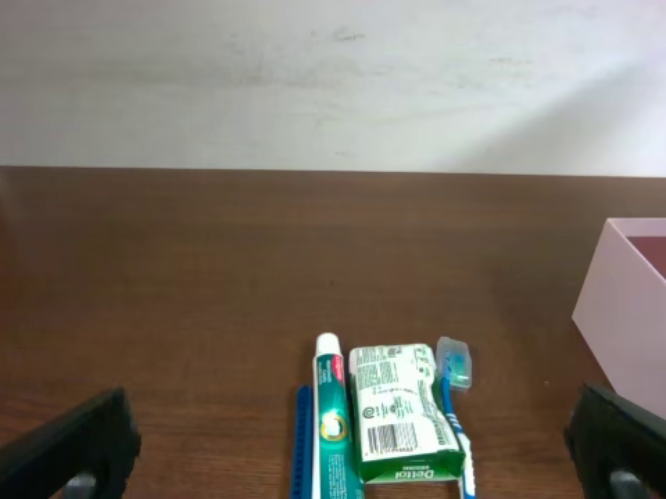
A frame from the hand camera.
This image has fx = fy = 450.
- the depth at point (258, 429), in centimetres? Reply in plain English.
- In camera coordinates, point (258, 429) has a depth of 28.3 centimetres.
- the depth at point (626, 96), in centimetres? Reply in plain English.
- In camera coordinates, point (626, 96) has a depth of 53.8 centimetres.
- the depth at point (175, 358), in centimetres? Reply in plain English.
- In camera coordinates, point (175, 358) has a depth of 33.7 centimetres.
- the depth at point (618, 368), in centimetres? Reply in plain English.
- In camera coordinates, point (618, 368) has a depth of 29.3 centimetres.
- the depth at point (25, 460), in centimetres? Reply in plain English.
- In camera coordinates, point (25, 460) has a depth of 6.7 centimetres.
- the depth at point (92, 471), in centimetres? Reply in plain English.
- In camera coordinates, point (92, 471) has a depth of 8.3 centimetres.
